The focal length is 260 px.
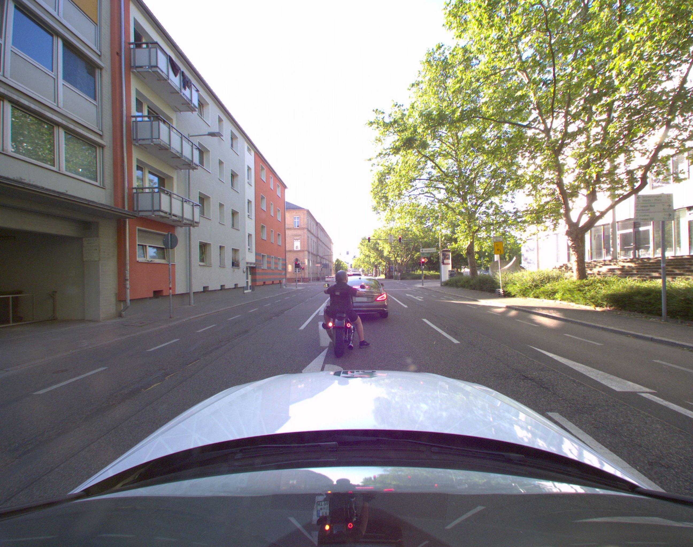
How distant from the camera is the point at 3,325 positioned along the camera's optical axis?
818cm

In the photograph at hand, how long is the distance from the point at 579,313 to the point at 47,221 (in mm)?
17198

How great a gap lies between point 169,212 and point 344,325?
9.85 meters

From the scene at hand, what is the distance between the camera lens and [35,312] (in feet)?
29.8

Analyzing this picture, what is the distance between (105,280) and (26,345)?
3.42m

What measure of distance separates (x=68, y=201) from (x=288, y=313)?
7.14 m

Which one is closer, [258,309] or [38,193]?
[38,193]

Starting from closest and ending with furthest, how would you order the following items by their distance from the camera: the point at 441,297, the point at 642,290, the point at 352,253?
the point at 642,290, the point at 441,297, the point at 352,253

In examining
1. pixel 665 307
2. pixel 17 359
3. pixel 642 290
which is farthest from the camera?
pixel 642 290

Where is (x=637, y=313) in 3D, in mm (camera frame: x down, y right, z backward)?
(1280, 8862, -8033)

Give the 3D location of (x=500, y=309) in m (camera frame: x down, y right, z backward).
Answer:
(1.55, 6.29, -10.91)

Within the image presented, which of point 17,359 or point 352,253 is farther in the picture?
point 352,253

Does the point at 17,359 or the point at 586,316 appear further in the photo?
the point at 586,316

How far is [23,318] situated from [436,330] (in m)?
13.6

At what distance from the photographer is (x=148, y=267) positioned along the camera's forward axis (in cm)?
1069

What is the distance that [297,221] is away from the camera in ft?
162

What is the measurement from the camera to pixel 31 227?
744cm

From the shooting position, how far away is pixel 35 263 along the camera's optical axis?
9063 millimetres

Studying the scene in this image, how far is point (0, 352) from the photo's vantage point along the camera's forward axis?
5541mm

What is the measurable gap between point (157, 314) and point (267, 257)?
49.6ft

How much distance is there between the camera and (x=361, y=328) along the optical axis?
18.0ft

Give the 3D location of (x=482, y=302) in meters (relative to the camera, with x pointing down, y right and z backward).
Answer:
(1.55, 6.76, -13.36)

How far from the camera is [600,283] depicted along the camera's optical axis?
33.0ft
